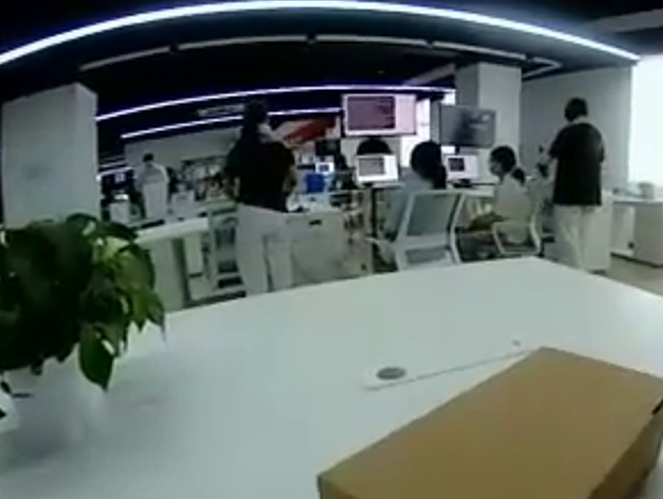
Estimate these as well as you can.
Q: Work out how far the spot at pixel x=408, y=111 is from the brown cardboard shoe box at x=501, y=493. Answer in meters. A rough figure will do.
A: About 3.5 m
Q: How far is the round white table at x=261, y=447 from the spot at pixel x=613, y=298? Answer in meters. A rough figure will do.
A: About 0.8 m
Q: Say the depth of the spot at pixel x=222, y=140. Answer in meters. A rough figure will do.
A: About 6.7 m
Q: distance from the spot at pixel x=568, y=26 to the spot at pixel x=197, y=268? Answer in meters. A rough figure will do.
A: About 4.2 m
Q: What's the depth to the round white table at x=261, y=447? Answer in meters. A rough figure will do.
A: About 0.5 m
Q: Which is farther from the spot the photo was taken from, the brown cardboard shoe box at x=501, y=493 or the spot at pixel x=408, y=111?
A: The spot at pixel x=408, y=111
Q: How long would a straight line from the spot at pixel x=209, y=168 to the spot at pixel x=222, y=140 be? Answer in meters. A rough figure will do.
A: About 0.5 m
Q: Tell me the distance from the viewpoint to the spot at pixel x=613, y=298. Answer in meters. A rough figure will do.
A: About 0.9 m
